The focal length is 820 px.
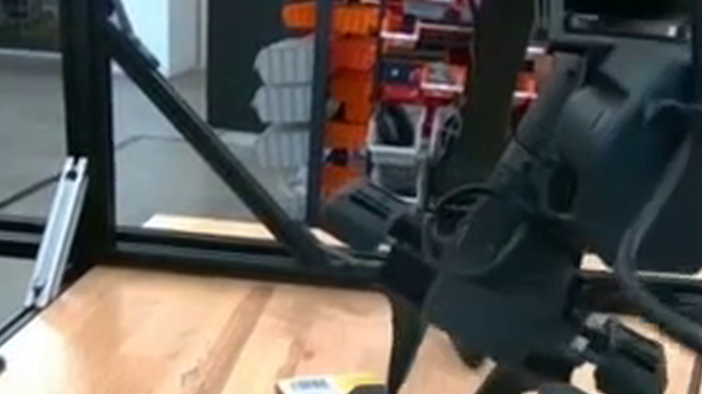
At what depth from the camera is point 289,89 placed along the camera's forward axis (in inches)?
116.03

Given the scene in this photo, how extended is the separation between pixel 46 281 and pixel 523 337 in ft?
1.692

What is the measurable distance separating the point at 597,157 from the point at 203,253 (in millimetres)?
593

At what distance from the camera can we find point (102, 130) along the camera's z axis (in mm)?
793

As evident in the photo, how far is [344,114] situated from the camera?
9.455 ft

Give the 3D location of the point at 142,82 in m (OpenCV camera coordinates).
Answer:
(-0.191, -0.104, 0.773)

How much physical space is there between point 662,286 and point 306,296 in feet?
1.158

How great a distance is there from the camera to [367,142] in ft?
8.700

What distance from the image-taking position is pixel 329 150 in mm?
2920

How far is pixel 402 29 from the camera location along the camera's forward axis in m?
2.488

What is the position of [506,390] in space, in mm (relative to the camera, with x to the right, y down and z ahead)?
(78, 96, 395)

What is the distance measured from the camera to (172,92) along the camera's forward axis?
777mm

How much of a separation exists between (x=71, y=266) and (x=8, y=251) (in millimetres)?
89

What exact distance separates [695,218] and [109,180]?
640mm

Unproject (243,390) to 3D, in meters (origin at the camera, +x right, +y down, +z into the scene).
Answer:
(-0.078, 0.142, 0.588)

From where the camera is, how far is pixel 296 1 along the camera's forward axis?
120.51 inches

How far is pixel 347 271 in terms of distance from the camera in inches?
31.42
